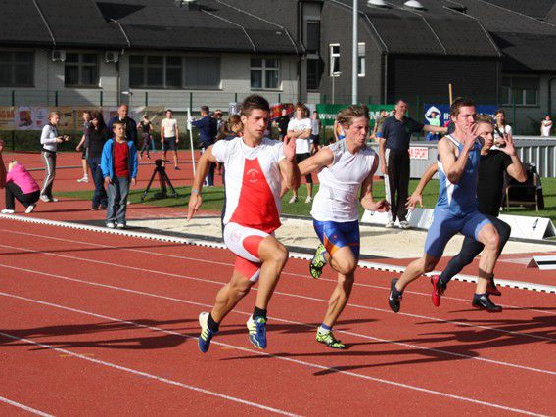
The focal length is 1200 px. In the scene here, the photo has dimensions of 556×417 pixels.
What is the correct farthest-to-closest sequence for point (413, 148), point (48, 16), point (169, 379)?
point (48, 16) → point (413, 148) → point (169, 379)

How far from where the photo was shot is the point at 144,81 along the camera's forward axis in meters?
53.5

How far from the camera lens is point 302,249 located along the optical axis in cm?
1702

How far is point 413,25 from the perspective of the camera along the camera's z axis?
58.5 metres

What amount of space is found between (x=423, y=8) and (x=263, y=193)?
179ft

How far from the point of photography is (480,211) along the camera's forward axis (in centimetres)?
1192

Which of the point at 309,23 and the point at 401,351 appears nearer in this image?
the point at 401,351

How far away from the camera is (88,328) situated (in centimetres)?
1051

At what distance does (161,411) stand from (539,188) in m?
16.3

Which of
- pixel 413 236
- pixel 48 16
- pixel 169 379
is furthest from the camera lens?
pixel 48 16

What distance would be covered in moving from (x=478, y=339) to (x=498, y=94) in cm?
5213

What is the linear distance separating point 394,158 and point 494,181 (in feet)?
24.2

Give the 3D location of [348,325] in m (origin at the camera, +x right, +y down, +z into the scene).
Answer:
(0.64, 1.05, 10.73)

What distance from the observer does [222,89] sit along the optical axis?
55.2 meters

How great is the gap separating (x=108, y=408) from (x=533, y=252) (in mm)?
10411

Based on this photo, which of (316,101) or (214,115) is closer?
(214,115)

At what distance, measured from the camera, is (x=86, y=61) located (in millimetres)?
51980

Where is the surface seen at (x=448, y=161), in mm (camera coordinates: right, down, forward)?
(1493, -415, 10457)

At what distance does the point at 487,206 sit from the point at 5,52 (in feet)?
135

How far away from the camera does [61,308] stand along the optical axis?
11.6 meters

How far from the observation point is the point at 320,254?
1031 cm

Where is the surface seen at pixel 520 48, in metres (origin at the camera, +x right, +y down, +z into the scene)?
(13.07, -8.63, 64.53)
